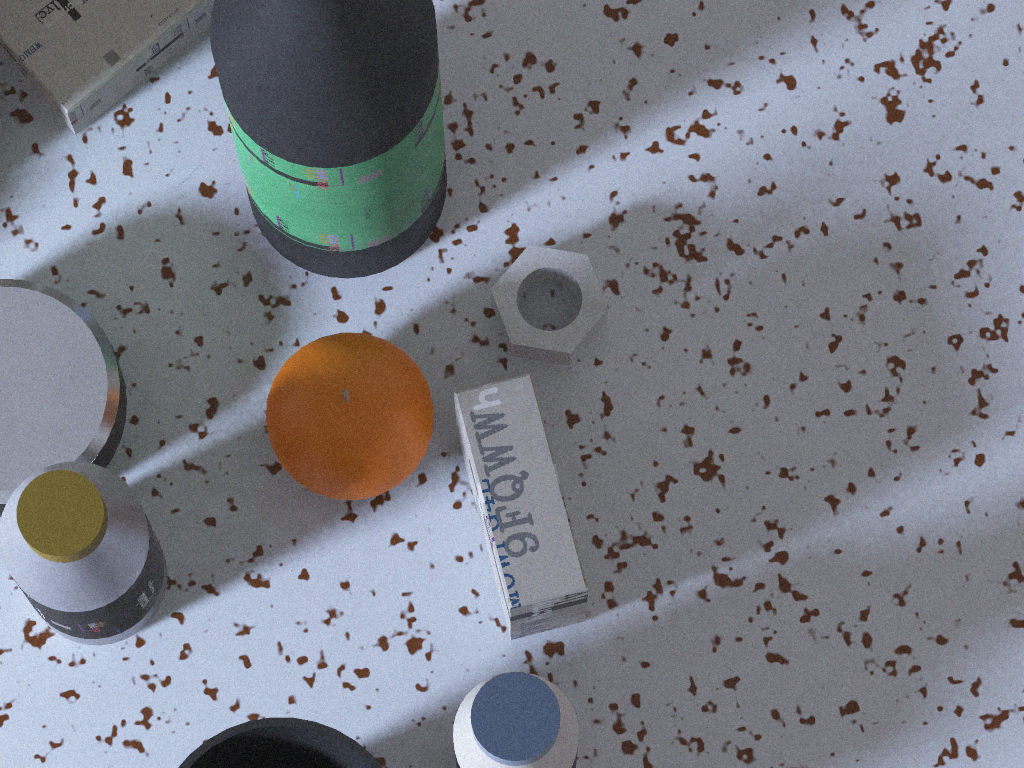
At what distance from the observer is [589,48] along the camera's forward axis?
4.962ft

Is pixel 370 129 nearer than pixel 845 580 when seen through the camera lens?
Yes

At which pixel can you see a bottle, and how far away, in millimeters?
[515,725], 1314 millimeters

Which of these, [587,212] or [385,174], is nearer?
[385,174]

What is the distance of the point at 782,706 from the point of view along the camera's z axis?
4.774 feet

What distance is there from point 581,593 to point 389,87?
0.683 ft

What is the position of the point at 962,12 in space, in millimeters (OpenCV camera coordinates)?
(173, -143, 1515)

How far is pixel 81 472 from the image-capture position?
137.7 centimetres

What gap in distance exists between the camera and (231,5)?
51.20 inches

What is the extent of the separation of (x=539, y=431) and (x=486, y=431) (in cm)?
1.9

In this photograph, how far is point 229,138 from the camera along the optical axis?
150.5 centimetres

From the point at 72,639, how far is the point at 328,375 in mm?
140

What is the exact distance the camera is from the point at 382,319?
4.884 ft

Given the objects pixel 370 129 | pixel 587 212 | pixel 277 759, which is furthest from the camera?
pixel 587 212

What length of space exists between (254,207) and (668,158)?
0.16 meters

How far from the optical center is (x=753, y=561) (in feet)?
4.81

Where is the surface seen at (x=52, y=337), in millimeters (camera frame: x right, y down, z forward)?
(-169, -17, 1451)

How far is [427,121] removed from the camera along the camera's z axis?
1.36m
